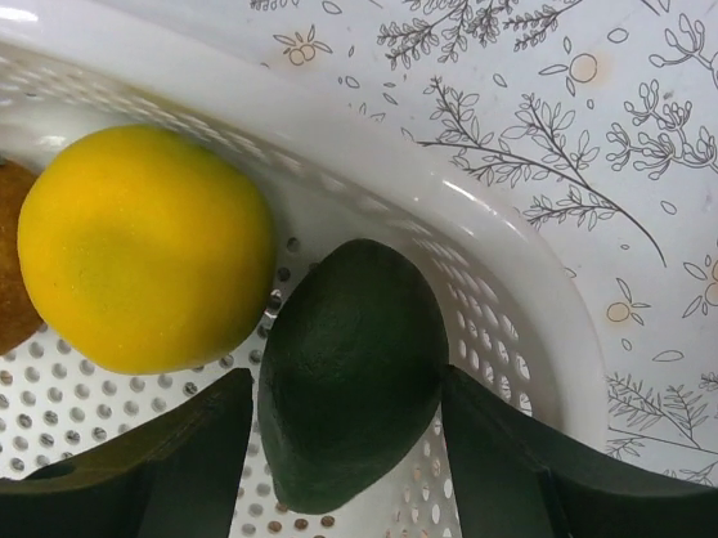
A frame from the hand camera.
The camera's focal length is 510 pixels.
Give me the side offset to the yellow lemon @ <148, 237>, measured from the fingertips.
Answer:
left 5.2 cm
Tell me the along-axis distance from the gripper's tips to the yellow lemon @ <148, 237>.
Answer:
1.9 cm
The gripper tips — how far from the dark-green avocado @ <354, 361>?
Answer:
1.7 cm
